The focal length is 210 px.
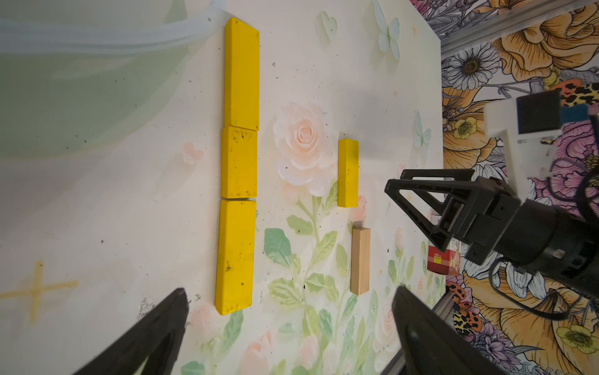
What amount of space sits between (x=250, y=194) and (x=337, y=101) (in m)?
0.183

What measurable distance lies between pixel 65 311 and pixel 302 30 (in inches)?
12.31

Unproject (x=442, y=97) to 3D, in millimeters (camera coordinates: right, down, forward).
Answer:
(487, -256, 681)

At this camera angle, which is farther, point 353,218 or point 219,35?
point 353,218

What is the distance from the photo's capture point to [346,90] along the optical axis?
307mm

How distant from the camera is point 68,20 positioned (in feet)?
0.418

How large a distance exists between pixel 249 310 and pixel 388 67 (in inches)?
17.29

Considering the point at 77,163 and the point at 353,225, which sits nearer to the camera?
the point at 77,163

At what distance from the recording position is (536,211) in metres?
0.191

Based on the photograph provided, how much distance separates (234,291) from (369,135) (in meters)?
0.288

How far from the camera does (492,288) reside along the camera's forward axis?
1.926 ft

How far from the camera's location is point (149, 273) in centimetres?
15.2

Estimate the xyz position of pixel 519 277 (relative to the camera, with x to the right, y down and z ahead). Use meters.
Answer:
(0.594, 0.234, 0.549)

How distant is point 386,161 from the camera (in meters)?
0.379

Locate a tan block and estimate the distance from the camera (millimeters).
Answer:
[360, 262], 304 millimeters

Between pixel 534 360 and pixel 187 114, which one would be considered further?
pixel 534 360

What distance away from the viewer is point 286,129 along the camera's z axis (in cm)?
23.1

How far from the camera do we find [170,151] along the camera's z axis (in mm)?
161
